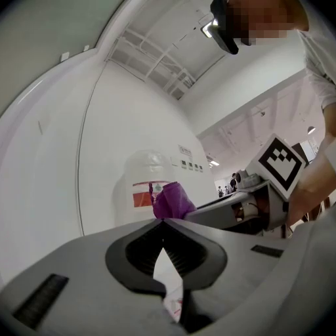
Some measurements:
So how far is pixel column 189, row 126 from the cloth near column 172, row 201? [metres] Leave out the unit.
1.915
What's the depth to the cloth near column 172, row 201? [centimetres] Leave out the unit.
15.0
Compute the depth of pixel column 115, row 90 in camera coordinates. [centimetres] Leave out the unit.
80.7
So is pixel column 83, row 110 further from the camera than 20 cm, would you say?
Yes
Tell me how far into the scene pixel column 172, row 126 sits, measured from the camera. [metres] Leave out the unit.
1.313
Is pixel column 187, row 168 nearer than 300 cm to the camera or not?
Yes
